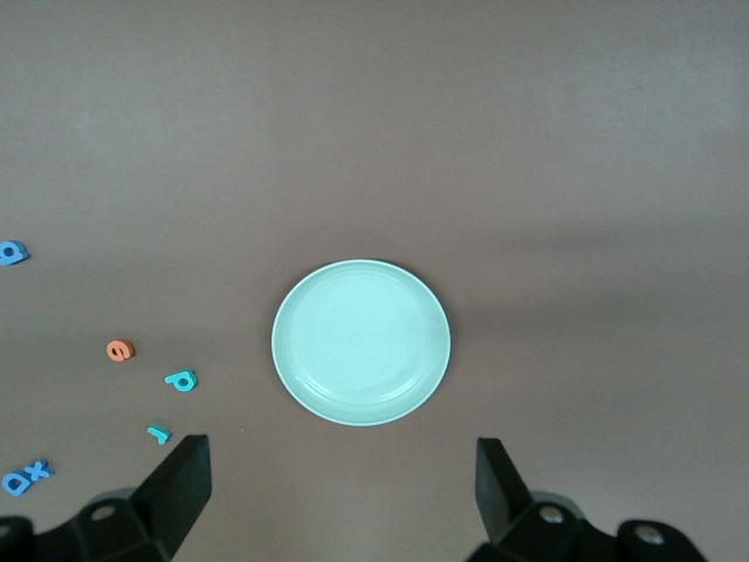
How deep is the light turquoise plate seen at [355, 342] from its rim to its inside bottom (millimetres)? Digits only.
19
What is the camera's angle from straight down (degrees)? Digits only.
15
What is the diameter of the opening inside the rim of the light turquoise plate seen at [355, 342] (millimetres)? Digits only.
187
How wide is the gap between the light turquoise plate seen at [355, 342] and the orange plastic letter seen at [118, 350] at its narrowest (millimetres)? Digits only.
166
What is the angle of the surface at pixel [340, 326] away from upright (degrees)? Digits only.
89
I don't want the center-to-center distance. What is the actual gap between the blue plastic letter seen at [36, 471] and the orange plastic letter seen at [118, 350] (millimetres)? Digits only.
178
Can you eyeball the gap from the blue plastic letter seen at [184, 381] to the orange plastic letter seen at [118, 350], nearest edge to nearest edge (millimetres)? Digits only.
46
